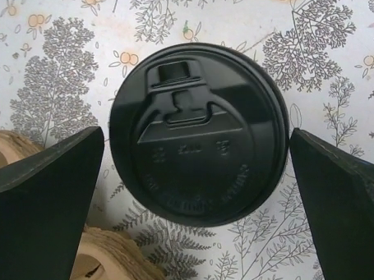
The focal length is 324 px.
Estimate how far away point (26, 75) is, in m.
0.296
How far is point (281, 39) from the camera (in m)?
0.250
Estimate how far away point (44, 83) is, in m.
0.293
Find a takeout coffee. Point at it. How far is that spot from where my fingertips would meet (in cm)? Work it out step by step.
Where the fingertips would meet: at (196, 136), depth ≈ 14.9 cm
Takeout coffee: at (198, 132), depth ≈ 14.7 cm
Forward = object depth − fingertip depth = 14.7 − 14.9 = -0.2 cm
Right of the fingertips ≈ 0.1 cm
Down from the fingertips ≈ -0.2 cm
Distance = √(forward² + right² + down²) = √((-0.2)² + 0.1² + (-0.2)²) = 0.3 cm
